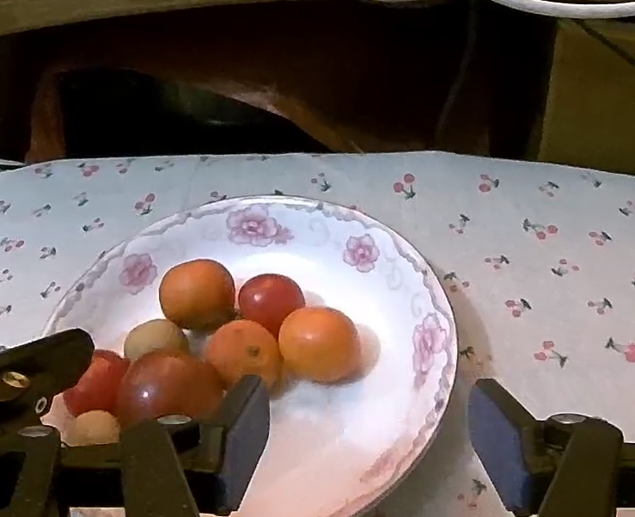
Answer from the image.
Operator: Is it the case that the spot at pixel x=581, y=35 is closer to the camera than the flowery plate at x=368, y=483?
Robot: Nope.
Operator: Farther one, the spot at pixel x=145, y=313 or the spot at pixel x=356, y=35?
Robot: The spot at pixel x=356, y=35, it's more distant.
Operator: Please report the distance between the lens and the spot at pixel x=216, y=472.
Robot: Maybe 9.1 centimetres.
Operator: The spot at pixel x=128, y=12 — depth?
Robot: About 33.5 centimetres from the camera.
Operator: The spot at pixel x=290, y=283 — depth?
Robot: It's roughly 28.5 centimetres from the lens.
